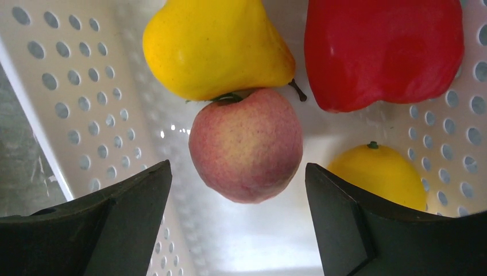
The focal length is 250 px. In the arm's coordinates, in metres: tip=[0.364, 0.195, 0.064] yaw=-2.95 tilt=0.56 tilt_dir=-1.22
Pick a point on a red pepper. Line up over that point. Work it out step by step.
Red pepper: at (384, 48)
Going straight down, the gripper lands at: (238, 168)
Offset right in the picture ≈ 0.067 m
Offset up in the picture ≈ 0.066 m
Picture right, in the arm's axes = (cos(yaw), sin(yaw)) = (cos(-2.95), sin(-2.95)) = (-0.982, -0.190)
Picture up, in the arm's axes = (-sin(yaw), cos(yaw)) = (0.190, -0.982)
Move = offset right * picture right + offset up * picture up = 0.067 * (-0.982, -0.190) + 0.066 * (0.190, -0.982) = (-0.053, -0.078) m
New position = tip + move = (0.364, 0.195) + (-0.053, -0.078) = (0.311, 0.117) m
Length of the move = sqrt((-0.053)^2 + (-0.078)^2) = 0.094 m
Lined up before moving (within 0.02 m)? 0.094 >= 0.02, so no
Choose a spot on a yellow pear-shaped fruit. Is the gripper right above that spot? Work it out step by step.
Yellow pear-shaped fruit: at (217, 53)
Going straight down, the gripper lands at: (238, 168)
Offset right in the picture ≈ -0.007 m
Offset up in the picture ≈ 0.064 m
Picture right, in the arm's axes = (cos(yaw), sin(yaw)) = (cos(-2.95), sin(-2.95)) = (-0.982, -0.190)
Picture up, in the arm's axes = (-sin(yaw), cos(yaw)) = (0.190, -0.982)
Move = offset right * picture right + offset up * picture up = -0.007 * (-0.982, -0.190) + 0.064 * (0.190, -0.982) = (0.019, -0.062) m
New position = tip + move = (0.364, 0.195) + (0.019, -0.062) = (0.383, 0.133) m
Length of the move = sqrt(0.019^2 + (-0.062)^2) = 0.065 m
Lined up (within 0.02 m)? 0.065 >= 0.02, so no
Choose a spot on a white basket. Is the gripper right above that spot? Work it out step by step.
White basket: at (110, 123)
Going straight down, the gripper lands at: (238, 168)
Offset right in the picture ≈ -0.084 m
Offset up in the picture ≈ 0.022 m
Picture right, in the arm's axes = (cos(yaw), sin(yaw)) = (cos(-2.95), sin(-2.95)) = (-0.982, -0.190)
Picture up, in the arm's axes = (-sin(yaw), cos(yaw)) = (0.190, -0.982)
Move = offset right * picture right + offset up * picture up = -0.084 * (-0.982, -0.190) + 0.022 * (0.190, -0.982) = (0.087, -0.006) m
New position = tip + move = (0.364, 0.195) + (0.087, -0.006) = (0.451, 0.189) m
Length of the move = sqrt(0.087^2 + (-0.006)^2) = 0.087 m
Lined up (within 0.02 m)? 0.087 >= 0.02, so no
